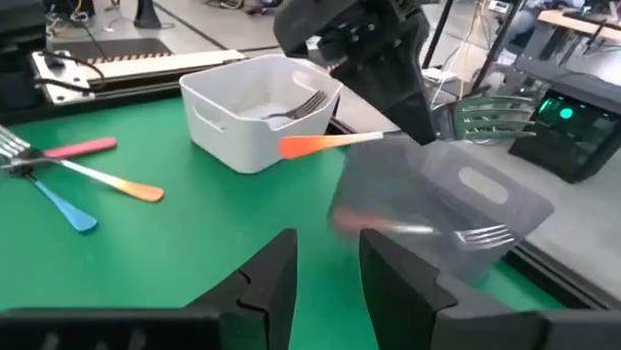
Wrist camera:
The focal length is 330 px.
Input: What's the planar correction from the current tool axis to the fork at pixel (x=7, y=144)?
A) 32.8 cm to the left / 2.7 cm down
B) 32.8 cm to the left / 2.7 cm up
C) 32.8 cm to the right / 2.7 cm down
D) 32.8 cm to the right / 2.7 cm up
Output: A
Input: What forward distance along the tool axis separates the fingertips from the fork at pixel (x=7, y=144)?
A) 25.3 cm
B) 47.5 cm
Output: A
